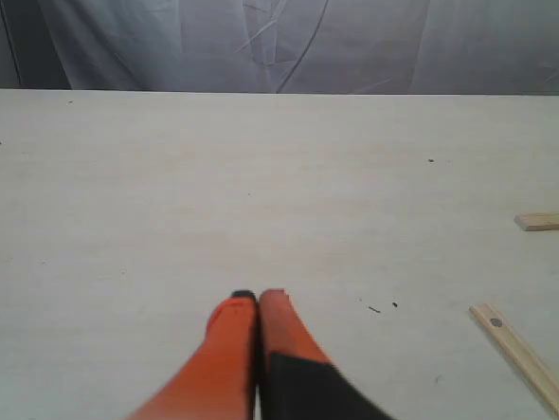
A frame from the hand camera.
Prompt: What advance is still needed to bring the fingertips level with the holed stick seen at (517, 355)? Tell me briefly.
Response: 16.1 cm or so.

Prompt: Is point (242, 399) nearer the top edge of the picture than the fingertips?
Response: No.

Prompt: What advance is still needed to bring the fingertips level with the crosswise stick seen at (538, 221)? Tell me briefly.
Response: 30.5 cm or so.

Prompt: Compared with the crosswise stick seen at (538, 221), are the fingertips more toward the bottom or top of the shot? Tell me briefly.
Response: The fingertips are nearer the bottom of the shot than the crosswise stick seen at (538, 221).

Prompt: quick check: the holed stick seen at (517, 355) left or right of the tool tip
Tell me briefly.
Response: Right.

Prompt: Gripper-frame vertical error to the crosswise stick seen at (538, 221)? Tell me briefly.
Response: Move 10.3 cm down.

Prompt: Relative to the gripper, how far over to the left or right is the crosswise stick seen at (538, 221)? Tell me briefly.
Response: Around 26.4 cm right.

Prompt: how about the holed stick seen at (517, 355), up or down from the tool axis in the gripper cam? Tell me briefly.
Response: Go down.

